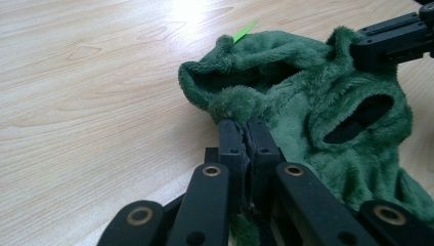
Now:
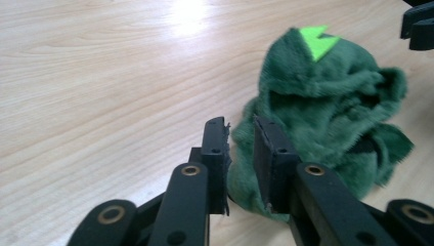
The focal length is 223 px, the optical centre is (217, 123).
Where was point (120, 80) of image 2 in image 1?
[110, 172]
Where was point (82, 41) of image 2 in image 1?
[60, 114]
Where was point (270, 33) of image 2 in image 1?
hidden
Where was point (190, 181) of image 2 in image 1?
on the gripper
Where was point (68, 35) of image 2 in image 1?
[42, 106]
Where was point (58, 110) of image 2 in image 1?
[23, 234]
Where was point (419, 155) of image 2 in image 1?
out of view
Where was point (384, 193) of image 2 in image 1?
out of view
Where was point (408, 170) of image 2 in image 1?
out of view
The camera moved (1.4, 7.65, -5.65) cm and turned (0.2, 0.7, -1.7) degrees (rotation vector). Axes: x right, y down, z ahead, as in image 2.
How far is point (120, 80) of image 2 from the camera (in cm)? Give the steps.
Same point in image 1: (110, 172)
Lens distortion: small
With the camera's turn undone = (110, 172) rotated by (-0.2, -0.7, 1.7) degrees = (105, 170)
Shift in y = 170 − 80 = 90 px
Pixels from centre = 170 − 123 = 47 px
Depth = (focal length × move down − pixels from centre × move ahead) ÷ shift = (223 × 7.65 − 47 × (-5.65)) ÷ 90 = (1705.95 − (-265.55)) ÷ 90 = 1971.5 ÷ 90 = 21.9 cm
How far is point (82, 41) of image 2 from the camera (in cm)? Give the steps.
Same point in image 1: (60, 114)
Lens distortion: small
With the camera's turn undone = (60, 114) rotated by (-0.2, -0.7, 1.7) degrees = (56, 110)
Shift in y = 110 − 41 = 69 px
Pixels from centre = 110 − 123 = -13 px
Depth = (focal length × move down − pixels from centre × move ahead) ÷ shift = (223 × 7.65 − (-13) × (-5.65)) ÷ 69 = (1705.95 − 73.45) ÷ 69 = 1632.5 ÷ 69 = 23.7 cm
